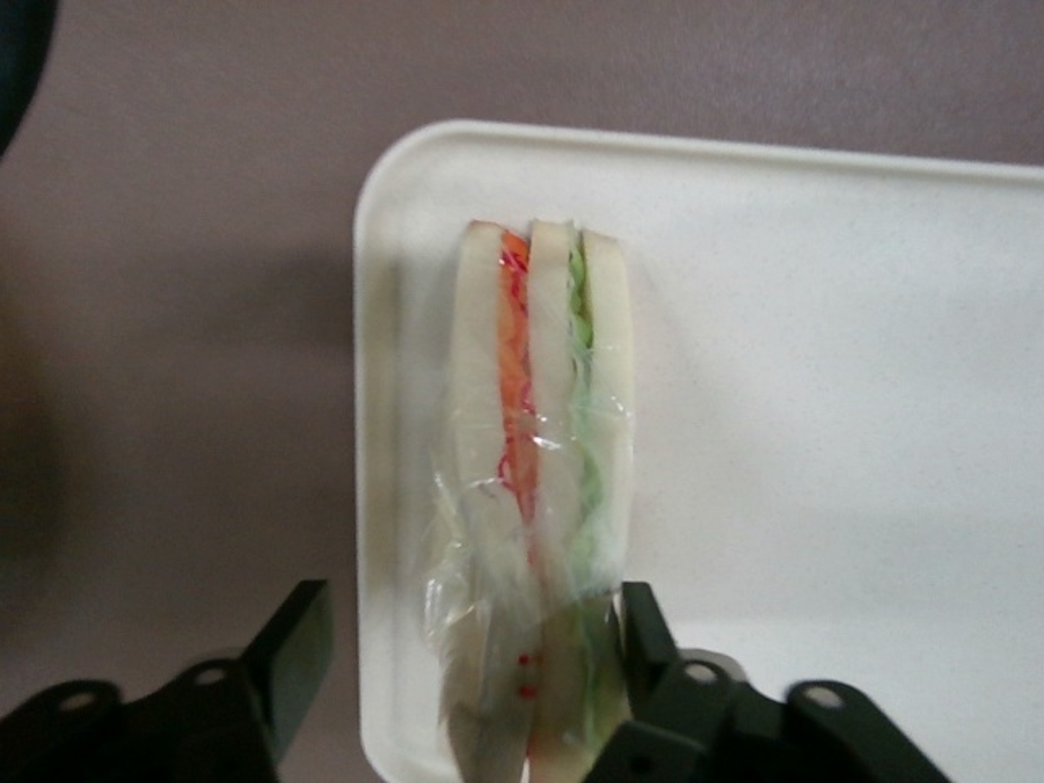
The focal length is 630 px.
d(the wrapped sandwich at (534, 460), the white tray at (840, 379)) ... 117 millimeters.
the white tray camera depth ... 204 millimeters.
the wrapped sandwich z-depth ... 148 millimeters.
